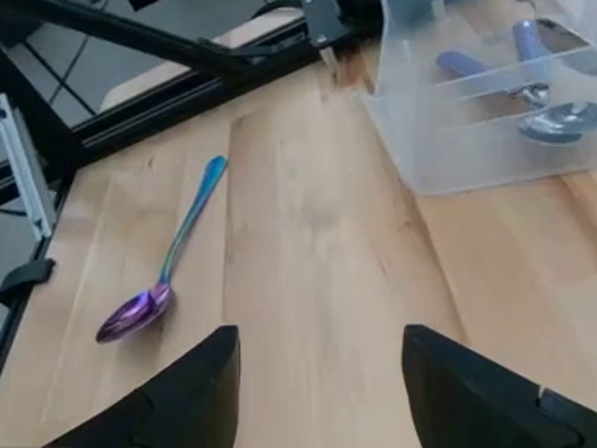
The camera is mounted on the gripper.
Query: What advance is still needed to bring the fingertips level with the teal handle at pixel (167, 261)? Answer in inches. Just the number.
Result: 10.6
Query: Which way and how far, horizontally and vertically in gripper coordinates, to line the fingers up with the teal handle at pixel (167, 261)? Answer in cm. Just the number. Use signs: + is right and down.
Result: [-9.7, 8.6]
